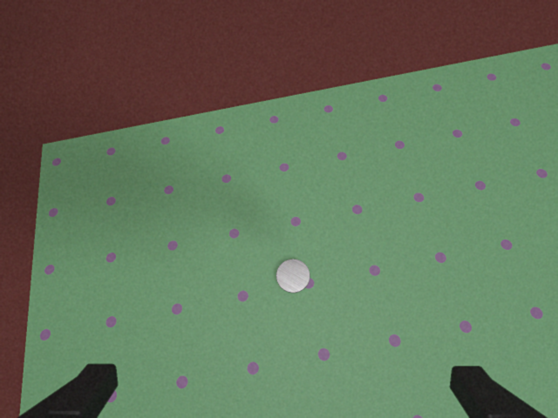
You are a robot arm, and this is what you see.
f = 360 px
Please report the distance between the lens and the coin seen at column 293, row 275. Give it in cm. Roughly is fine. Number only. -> 20
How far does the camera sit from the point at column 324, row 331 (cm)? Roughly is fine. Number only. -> 19
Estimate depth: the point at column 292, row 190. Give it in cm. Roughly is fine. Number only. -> 22
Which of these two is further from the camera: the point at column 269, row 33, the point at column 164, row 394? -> point at column 269, row 33
